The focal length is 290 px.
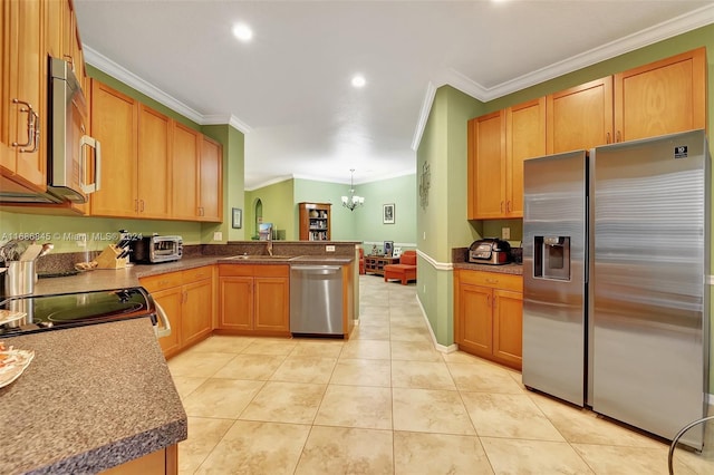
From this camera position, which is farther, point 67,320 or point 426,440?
point 426,440

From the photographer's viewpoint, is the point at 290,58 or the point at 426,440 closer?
the point at 426,440

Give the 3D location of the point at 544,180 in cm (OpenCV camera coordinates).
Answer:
(139, -43, 214)

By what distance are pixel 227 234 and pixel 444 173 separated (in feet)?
9.32

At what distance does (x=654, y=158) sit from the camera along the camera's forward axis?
66.4 inches

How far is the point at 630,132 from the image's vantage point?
2.17m

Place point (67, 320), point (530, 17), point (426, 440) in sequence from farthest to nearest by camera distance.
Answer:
point (530, 17) > point (426, 440) > point (67, 320)

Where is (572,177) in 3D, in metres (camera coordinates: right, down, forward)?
(1.49, -0.41, 2.00)

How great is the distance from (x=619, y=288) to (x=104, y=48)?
13.8 feet

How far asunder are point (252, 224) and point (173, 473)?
9404 millimetres

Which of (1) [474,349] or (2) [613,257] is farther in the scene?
(1) [474,349]

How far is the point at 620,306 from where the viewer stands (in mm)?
1787

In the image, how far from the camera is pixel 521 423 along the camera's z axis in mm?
1817

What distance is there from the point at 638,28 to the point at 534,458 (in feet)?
9.94

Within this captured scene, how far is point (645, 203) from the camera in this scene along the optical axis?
1.71 metres

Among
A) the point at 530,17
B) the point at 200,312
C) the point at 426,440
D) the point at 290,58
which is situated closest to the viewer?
the point at 426,440

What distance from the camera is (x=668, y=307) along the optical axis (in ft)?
5.37

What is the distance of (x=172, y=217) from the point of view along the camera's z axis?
306 centimetres

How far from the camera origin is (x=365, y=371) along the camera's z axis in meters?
2.50

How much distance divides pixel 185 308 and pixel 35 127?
2.39 m

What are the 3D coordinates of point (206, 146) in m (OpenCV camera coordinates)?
(-1.84, -1.11, 3.54)

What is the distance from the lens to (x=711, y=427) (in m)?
1.14

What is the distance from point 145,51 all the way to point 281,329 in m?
2.90
